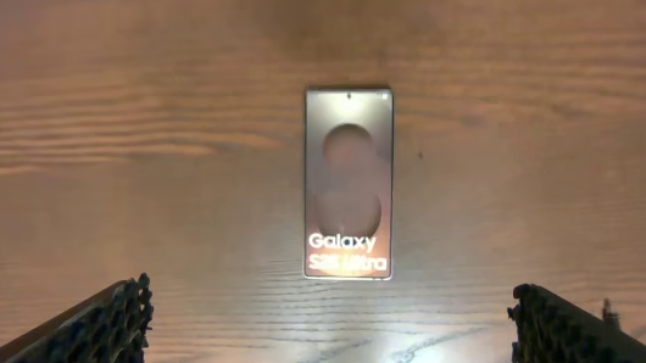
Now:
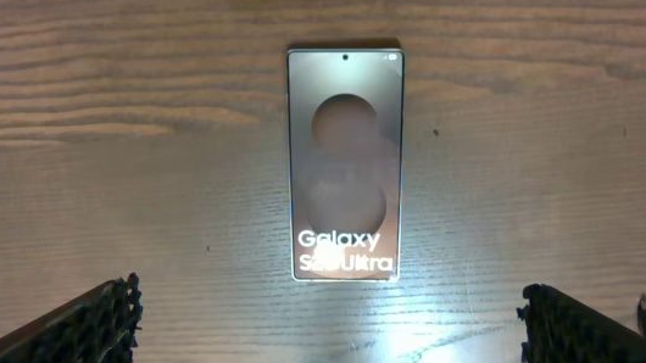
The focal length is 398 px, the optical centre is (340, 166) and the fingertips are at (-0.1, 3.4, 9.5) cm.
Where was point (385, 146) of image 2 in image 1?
[380, 165]
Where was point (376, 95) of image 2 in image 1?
[372, 125]
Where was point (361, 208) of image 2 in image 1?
[360, 216]
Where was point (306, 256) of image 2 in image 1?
[315, 256]
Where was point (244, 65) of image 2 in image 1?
[272, 102]
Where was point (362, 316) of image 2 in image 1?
[362, 314]
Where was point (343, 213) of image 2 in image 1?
[346, 219]
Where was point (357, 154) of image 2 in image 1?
[358, 170]
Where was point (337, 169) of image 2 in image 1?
[342, 183]
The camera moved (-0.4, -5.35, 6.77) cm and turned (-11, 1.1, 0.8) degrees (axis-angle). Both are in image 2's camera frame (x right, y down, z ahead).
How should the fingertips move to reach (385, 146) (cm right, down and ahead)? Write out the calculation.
Match in image 1: (380, 165)
Lens distortion: small
Without the rotation = (380, 165) rotated by (11, -1.1, -0.8) degrees = (372, 87)
Disparity in y = 87 - 146 = -59 px
Pixels from centre = 87 - 166 = -79 px
Depth = (focal length · move down - pixels from centre · move ahead) / disparity = (398 · (-5.35) - (-79) · 6.77) / (-59) = (-2129.3 - (-534.83)) / (-59) = -1594.47 / (-59) = 27.0 cm
Right of the camera = (x - centre x) · depth / focal length = (385 - 340) · 27.0 / 398 = 3.1 cm
Down from the camera = (y - centre y) · depth / focal length = (146 - 166) · 27.0 / 398 = -1.4 cm
Offset = (right, down, depth) - fingertips = (3.1, -1.4, 27.0) - (-0.1, 3.4, 9.5) = (3.2, -4.8, 17.5) cm
Would closing now pinch that exact spot? no
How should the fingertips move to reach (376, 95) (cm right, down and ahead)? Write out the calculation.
Match in image 1: (372, 125)
Lens distortion: small
Without the rotation = (372, 125) rotated by (11, -1.1, -0.8) degrees = (364, 45)
Disparity in y = 45 - 95 = -50 px
Pixels from centre = 45 - 166 = -121 px
Depth = (focal length · move down - pixels from centre · move ahead) / disparity = (398 · (-5.35) - (-121) · 6.77) / (-50) = (-2129.3 - (-819.17)) / (-50) = -1310.13 / (-50) = 26.2 cm
Right of the camera = (x - centre x) · depth / focal length = (376 - 340) · 26.2 / 398 = 2.4 cm
Down from the camera = (y - centre y) · depth / focal length = (95 - 166) · 26.2 / 398 = -4.7 cm
Offset = (right, down, depth) - fingertips = (2.4, -4.7, 26.2) - (-0.1, 3.4, 9.5) = (2.5, -8.1, 16.7) cm
Would closing now pinch that exact spot? no
